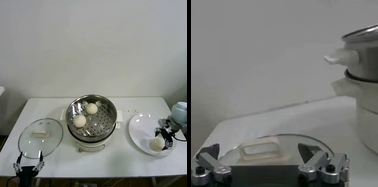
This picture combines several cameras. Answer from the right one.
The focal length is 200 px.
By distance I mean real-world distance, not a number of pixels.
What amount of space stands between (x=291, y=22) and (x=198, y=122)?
1.739 ft

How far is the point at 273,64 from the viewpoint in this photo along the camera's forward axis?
2.364ft

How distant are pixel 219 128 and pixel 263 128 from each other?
0.613 feet

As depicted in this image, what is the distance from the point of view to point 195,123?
77.5 centimetres

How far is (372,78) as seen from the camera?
337mm

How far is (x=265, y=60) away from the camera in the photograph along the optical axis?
71.6 centimetres

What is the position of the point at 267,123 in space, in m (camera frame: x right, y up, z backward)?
(-0.059, -0.099, -0.646)

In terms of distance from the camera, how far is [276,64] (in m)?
0.720

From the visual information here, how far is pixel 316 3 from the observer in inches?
26.47

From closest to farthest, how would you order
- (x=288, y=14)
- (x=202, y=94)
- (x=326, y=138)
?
(x=326, y=138)
(x=288, y=14)
(x=202, y=94)

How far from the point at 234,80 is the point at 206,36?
0.626 feet

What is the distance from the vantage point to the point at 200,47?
2.296 ft

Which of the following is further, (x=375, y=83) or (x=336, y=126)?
(x=336, y=126)

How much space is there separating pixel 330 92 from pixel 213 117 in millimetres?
461

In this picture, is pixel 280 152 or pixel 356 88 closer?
pixel 356 88

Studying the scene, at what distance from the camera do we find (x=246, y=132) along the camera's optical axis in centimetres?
61.0

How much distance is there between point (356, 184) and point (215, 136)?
17.79 inches

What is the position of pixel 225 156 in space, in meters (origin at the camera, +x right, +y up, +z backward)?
(-0.151, -0.162, -0.485)

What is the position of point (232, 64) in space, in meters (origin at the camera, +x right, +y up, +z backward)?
(-0.198, 0.110, -0.717)

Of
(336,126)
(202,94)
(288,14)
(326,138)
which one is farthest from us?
(202,94)

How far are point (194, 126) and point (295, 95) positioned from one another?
0.441 m

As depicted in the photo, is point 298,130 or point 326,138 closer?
point 326,138

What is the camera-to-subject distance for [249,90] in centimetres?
74.2
